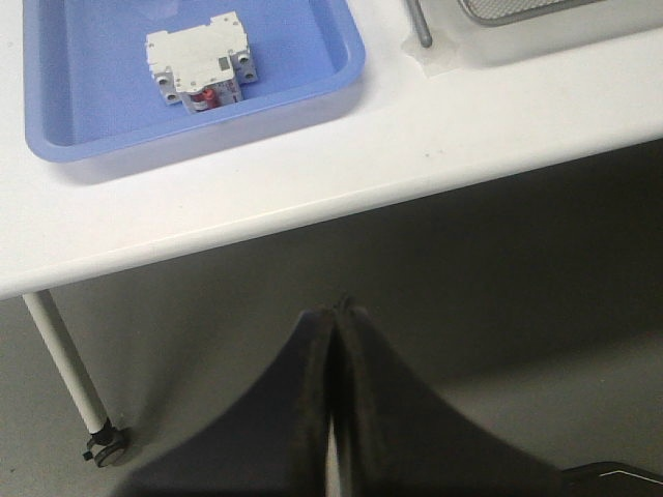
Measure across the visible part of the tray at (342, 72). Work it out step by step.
Physical size ≈ 25.7 cm
Edges: (25, 81), (354, 81)
Size in pixels = 354 - 25 = 329 px
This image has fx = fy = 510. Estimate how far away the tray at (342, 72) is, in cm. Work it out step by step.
Distance from the camera = focal length · physical size / size in pixels = 510 · 25.7 / 329 = 39.8 cm
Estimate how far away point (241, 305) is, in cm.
116.7
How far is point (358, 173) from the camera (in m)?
0.374
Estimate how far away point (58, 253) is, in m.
0.363
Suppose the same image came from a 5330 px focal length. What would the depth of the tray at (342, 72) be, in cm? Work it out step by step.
Distance from the camera = focal length · physical size / size in pixels = 5330 · 25.7 / 329 = 416.4 cm
